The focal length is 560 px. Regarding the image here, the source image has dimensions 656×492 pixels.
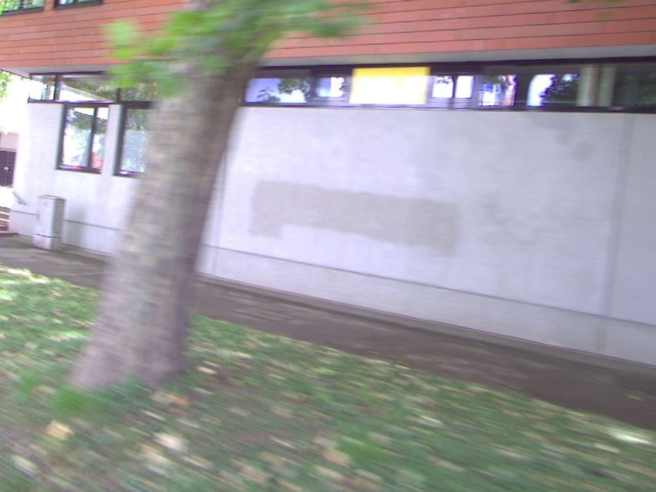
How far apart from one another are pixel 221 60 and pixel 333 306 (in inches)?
260

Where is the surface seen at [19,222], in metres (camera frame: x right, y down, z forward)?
(-7.73, -0.55, 13.32)

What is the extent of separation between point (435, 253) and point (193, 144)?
6318 millimetres

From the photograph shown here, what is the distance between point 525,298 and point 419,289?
1532mm

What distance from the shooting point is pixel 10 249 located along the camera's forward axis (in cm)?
1110

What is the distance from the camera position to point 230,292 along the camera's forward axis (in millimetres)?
9586

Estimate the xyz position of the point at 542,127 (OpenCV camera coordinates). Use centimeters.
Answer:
(304, -163, 838)

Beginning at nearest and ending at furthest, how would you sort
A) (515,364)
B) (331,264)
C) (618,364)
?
(515,364)
(618,364)
(331,264)

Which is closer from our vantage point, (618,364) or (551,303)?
(618,364)

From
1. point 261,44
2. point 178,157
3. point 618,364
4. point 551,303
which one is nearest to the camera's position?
point 261,44

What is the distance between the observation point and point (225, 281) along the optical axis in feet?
34.3

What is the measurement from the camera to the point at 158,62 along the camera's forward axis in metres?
2.49

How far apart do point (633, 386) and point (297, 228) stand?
542cm

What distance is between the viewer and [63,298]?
639 centimetres

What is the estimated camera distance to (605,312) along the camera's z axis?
8044mm

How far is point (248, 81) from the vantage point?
11.0ft

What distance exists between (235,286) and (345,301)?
6.71ft

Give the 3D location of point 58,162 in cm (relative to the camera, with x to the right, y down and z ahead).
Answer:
(-646, -191, 1285)

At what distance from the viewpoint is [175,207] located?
3.20 m

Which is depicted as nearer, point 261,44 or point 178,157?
point 261,44

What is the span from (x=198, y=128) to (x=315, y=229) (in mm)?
6720

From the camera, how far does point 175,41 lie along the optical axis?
253cm

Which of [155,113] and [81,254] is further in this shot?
[81,254]
